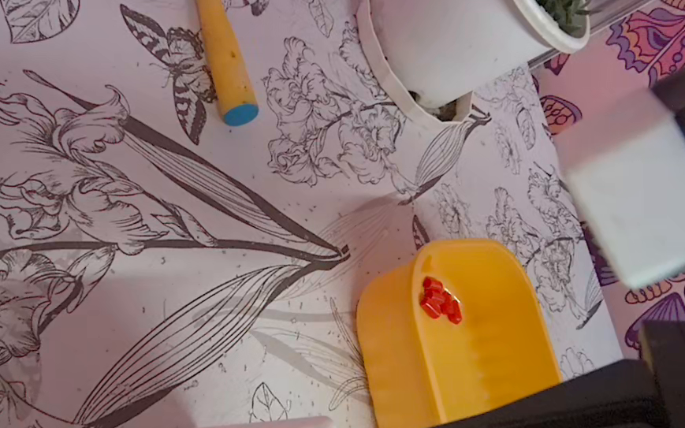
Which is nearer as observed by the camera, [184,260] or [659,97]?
[659,97]

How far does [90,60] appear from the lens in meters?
0.303

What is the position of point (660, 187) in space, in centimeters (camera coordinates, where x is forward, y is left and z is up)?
(11.0, -5.8, 0.4)

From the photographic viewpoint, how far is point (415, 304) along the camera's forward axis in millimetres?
343

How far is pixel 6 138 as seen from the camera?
0.828 feet

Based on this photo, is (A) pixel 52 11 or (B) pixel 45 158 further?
(A) pixel 52 11

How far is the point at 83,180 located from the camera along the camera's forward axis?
0.909 ft

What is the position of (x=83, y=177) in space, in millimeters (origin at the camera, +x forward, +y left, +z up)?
(277, 145, 19)

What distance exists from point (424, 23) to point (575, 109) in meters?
0.439

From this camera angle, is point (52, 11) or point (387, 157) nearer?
point (52, 11)

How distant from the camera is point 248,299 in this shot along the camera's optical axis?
1.093 feet

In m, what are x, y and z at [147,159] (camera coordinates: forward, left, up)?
(0.310, 0.121, 0.031)

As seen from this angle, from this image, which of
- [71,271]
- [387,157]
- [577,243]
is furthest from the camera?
[577,243]

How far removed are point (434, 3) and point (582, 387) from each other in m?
0.379

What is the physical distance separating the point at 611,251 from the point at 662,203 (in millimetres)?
12

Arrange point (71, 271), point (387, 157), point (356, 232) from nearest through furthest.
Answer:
point (71, 271) < point (356, 232) < point (387, 157)

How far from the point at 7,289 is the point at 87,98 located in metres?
0.116

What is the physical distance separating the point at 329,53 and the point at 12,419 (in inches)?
14.58

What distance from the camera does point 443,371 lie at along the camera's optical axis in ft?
1.476

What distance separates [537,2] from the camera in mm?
465

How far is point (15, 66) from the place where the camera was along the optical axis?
0.268 metres

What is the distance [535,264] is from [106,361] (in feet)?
1.658

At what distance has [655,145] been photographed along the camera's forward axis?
0.108 metres
